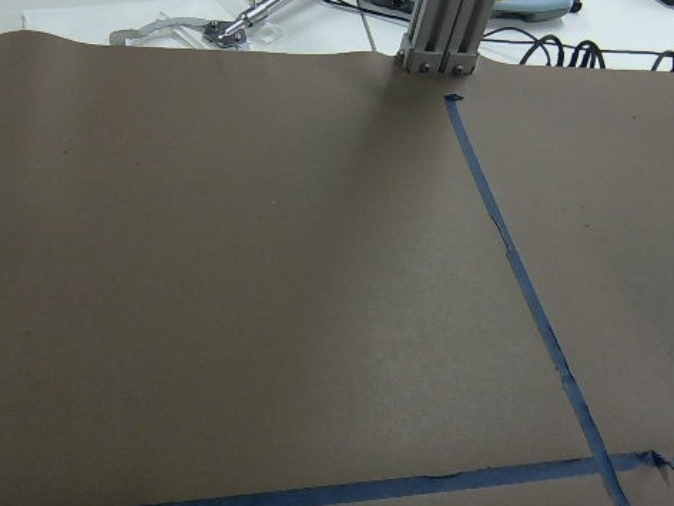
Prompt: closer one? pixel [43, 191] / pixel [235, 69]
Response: pixel [43, 191]

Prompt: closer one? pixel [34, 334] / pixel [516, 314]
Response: pixel [34, 334]

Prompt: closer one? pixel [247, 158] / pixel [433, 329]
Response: pixel [433, 329]

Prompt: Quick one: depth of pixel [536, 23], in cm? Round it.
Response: 91 cm

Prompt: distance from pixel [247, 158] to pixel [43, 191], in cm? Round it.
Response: 14 cm

